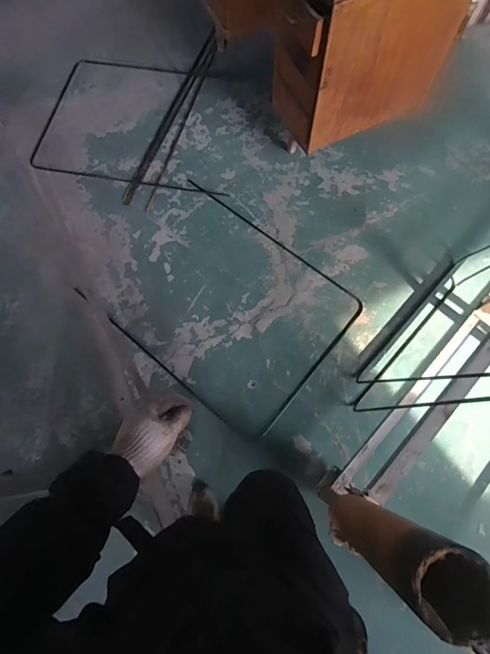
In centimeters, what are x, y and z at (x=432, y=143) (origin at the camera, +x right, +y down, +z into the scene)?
(95.3, -93.1, 187.9)

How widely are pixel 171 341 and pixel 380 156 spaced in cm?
137.0

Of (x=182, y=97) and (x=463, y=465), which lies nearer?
(x=463, y=465)

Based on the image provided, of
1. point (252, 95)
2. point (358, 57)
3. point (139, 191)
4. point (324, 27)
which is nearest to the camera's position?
point (324, 27)

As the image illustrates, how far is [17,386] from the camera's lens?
1507mm

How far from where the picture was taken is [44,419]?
4.765 ft

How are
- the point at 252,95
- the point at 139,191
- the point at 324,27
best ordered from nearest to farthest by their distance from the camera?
1. the point at 324,27
2. the point at 139,191
3. the point at 252,95

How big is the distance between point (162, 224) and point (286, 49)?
2.827 ft

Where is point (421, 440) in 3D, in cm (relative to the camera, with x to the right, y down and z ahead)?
(42.0, 27.0, 88.1)

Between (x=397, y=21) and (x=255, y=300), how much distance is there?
110.5 centimetres

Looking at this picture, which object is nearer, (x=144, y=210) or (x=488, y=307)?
(x=488, y=307)

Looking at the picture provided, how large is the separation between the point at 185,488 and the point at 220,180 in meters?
1.384

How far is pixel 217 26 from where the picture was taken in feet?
6.708

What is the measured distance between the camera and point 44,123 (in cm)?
191.0

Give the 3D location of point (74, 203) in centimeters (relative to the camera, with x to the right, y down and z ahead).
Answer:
(-80.6, -58.5, 175.0)

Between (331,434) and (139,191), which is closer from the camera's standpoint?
(331,434)

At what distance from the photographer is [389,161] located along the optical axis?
6.035ft

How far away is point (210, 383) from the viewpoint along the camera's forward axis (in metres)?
1.482

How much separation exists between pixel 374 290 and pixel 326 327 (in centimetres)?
27.3

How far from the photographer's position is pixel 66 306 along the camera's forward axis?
1.584 metres

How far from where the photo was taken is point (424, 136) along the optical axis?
6.189 ft

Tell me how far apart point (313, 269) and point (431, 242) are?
22.01 inches

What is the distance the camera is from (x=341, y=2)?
1.122 m
